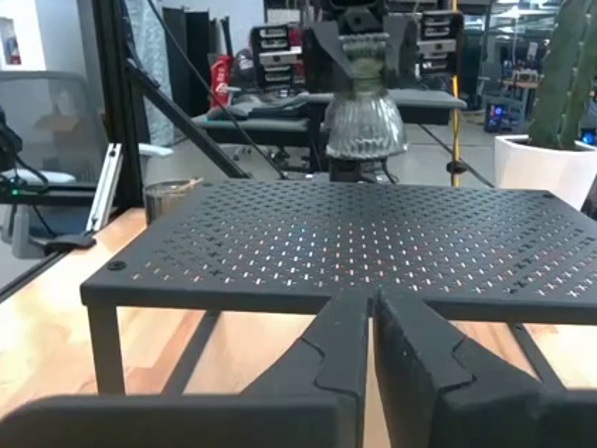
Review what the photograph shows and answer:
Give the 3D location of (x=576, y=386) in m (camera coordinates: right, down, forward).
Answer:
(0.229, 0.133, 0.363)

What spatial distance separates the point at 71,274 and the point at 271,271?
15.78 inches

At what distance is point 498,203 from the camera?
0.37 meters

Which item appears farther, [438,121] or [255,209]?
[438,121]

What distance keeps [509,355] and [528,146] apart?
0.31 m

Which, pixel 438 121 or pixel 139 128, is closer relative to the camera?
pixel 139 128

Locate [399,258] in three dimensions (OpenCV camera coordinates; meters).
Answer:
(0.060, 0.020, 0.270)

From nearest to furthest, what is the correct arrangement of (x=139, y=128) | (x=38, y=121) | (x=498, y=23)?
(x=139, y=128) → (x=38, y=121) → (x=498, y=23)

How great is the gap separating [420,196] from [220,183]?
180 mm

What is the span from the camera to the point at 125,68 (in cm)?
72.5

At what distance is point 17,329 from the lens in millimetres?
451

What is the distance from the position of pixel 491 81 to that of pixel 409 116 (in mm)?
4258

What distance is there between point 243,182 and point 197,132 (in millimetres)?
363

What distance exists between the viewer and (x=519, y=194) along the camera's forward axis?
1.297ft

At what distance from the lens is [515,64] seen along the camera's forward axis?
15.350 ft

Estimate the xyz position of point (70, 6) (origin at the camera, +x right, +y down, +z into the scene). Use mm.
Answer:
(-2543, -2441, 5274)

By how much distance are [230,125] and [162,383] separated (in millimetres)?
1026

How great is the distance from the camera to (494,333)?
1.408 feet

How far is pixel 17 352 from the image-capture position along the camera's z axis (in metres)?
0.42

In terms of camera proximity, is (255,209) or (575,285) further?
(255,209)

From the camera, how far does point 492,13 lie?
4.71 metres

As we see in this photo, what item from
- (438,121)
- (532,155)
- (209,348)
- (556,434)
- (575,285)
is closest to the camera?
(556,434)

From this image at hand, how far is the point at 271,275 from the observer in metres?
0.25
